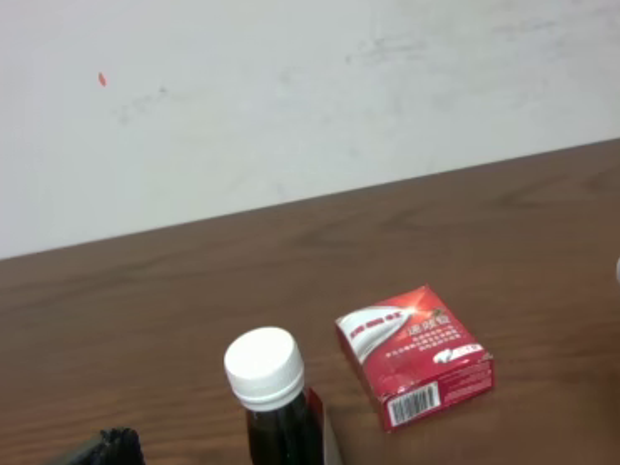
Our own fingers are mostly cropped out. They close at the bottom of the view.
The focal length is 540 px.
How far does the camera sit from the white cap at (263, 360)? Tell me briefly.
Answer:
I'd say 22.0 centimeters.
What's the forward offset of the red box at (420, 358) from the fingertips along the tool axis? Tell me briefly.
Answer:
Roughly 18.9 centimeters.
you're the gripper. is the bottle at (296, 460) less than 10 centimeters from your fingertips? (yes/no)
Answer:
no
Before grasping the white cap at (263, 360), does the gripper need to go left? (yes/no)
Answer:
yes
By how much, and which way, is the red box at (420, 358) off to the side of the gripper? Tell me briefly.
Answer:
1.9 centimeters to the right or so.
